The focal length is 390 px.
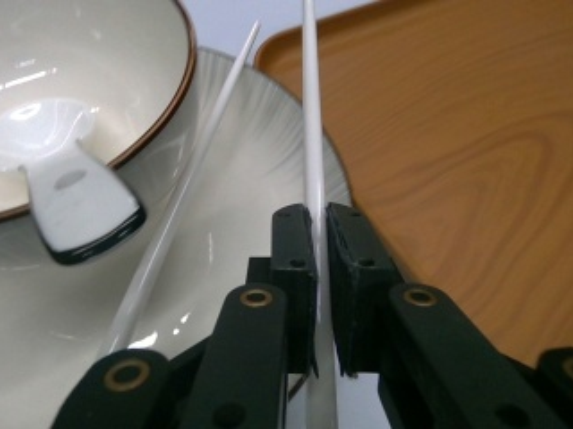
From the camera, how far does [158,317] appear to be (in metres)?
0.14

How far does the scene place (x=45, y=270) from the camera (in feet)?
0.47

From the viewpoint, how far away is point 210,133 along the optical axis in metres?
0.18

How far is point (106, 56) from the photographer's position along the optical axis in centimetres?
15.2

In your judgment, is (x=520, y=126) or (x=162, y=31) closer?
(x=162, y=31)

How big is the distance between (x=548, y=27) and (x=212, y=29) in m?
0.22

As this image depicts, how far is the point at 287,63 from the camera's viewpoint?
0.712 feet

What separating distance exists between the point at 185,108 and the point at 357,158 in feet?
0.33

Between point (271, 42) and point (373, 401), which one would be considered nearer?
point (373, 401)

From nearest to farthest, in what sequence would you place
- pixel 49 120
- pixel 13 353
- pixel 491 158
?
pixel 13 353 → pixel 49 120 → pixel 491 158

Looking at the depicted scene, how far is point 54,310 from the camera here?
0.14 metres

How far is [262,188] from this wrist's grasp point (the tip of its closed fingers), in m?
0.06

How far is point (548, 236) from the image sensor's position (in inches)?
6.89

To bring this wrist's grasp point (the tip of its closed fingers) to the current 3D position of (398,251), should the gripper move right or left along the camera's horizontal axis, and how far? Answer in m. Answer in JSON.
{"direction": "right", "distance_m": 0.040}

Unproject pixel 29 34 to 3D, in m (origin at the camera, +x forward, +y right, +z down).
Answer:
(0.144, -0.098, -0.069)

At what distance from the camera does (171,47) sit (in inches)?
5.11

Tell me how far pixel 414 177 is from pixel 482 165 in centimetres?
3.7

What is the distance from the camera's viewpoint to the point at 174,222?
158 millimetres

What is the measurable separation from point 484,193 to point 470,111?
54 mm

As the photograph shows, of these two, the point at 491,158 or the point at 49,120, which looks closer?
the point at 49,120

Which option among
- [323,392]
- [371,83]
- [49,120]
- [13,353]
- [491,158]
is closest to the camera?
[323,392]

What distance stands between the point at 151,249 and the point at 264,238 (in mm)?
45

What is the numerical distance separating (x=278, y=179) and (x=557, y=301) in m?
0.12

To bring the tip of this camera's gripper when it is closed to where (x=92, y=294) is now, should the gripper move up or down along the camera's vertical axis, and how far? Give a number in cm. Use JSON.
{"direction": "down", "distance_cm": 2.2}

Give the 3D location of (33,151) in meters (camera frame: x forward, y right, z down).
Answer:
(0.145, -0.097, -0.024)

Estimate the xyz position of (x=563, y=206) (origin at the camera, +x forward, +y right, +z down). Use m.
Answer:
(0.185, 0.130, -0.004)

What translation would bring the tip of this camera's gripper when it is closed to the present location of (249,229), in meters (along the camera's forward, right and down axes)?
(0.045, -0.022, -0.001)
